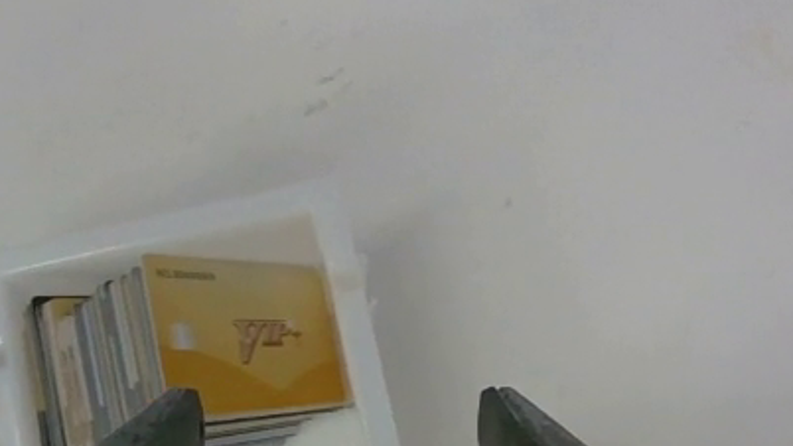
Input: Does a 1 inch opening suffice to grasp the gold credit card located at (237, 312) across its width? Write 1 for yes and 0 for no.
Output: 0
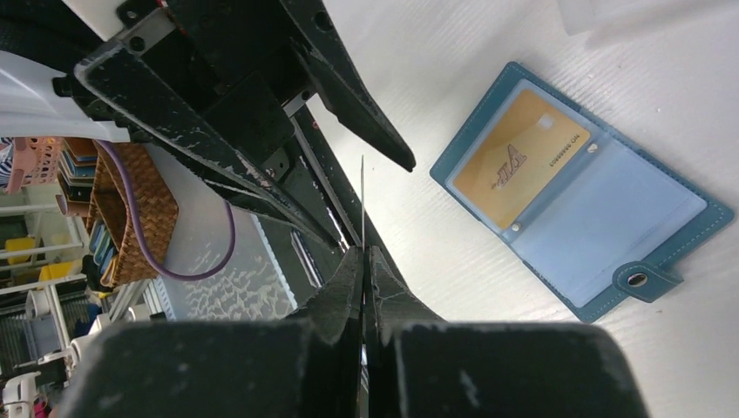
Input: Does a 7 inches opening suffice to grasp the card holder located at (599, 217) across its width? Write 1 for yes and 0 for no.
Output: 1
